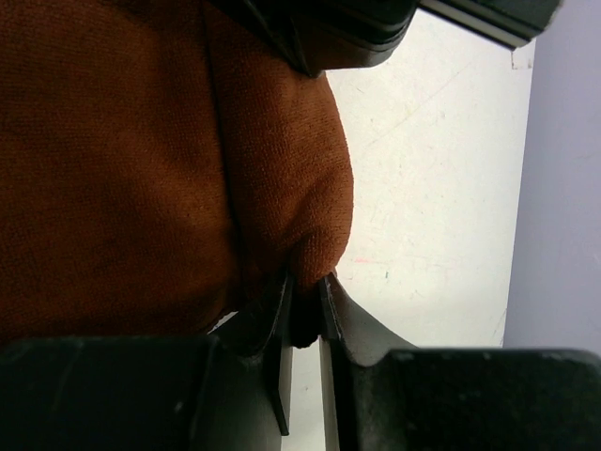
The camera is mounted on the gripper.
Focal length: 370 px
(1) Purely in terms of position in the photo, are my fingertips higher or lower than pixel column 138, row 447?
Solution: higher
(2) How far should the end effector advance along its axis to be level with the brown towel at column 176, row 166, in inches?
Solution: 0.6 inches
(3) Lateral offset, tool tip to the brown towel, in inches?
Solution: 1.7 inches to the left
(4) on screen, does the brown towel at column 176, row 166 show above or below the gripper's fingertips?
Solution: above
